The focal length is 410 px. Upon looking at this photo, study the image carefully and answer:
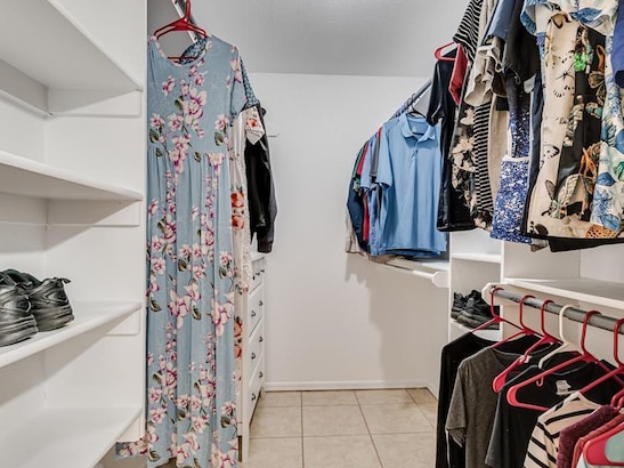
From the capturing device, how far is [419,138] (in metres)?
2.17

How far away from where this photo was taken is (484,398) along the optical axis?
3.49 ft

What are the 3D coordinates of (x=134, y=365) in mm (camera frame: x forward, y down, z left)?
(1272, 416, 561)

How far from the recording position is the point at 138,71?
127cm

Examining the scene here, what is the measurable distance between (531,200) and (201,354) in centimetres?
119

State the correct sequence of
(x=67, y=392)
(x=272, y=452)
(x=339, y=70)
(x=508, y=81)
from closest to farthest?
1. (x=508, y=81)
2. (x=67, y=392)
3. (x=272, y=452)
4. (x=339, y=70)

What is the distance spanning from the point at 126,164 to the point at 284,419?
1804mm

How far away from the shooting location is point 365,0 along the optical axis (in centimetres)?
203

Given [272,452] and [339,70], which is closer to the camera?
[272,452]

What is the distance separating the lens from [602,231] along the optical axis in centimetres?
70

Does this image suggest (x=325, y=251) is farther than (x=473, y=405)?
Yes

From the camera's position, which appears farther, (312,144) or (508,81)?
(312,144)

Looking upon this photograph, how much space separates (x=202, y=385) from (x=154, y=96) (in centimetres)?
108

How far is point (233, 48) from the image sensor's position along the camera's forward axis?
59.7 inches

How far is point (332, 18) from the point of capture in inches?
86.8

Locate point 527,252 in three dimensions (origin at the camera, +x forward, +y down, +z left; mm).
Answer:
(1272, 60, -679)

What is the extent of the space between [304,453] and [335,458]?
0.16 m

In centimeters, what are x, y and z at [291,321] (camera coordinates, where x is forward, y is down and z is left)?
(294, 64, 15)

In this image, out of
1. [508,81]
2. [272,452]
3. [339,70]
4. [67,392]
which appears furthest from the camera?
[339,70]

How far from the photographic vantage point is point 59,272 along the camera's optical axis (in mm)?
1281

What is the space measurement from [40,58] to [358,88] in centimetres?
223

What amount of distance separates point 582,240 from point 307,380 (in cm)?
243

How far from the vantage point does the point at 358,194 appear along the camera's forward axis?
259 centimetres
